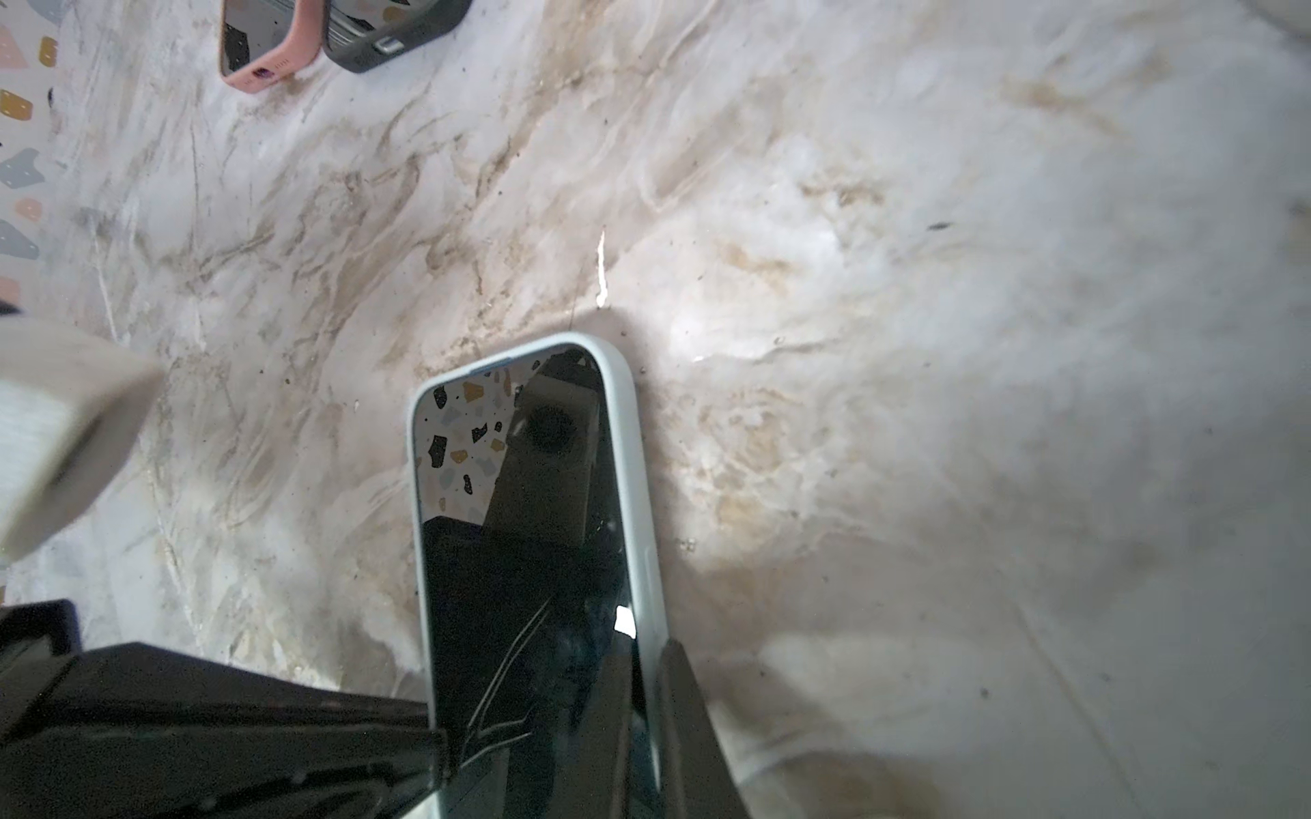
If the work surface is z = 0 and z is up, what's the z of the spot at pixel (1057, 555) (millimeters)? roughly 0 mm
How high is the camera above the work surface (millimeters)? roughly 97 mm
